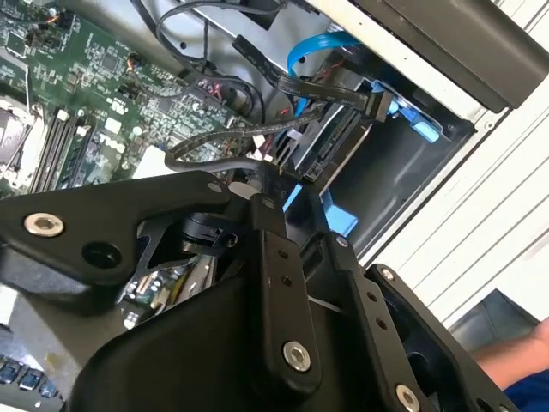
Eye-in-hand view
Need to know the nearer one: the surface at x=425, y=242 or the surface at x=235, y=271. The surface at x=235, y=271 is nearer.
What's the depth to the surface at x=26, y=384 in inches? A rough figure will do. The camera is 13 inches from the surface at x=26, y=384.
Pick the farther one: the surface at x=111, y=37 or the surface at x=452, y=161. The surface at x=111, y=37 is the farther one.
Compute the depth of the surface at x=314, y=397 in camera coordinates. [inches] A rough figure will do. About 3 inches from the camera.
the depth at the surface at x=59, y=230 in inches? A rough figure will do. Maybe 3 inches.
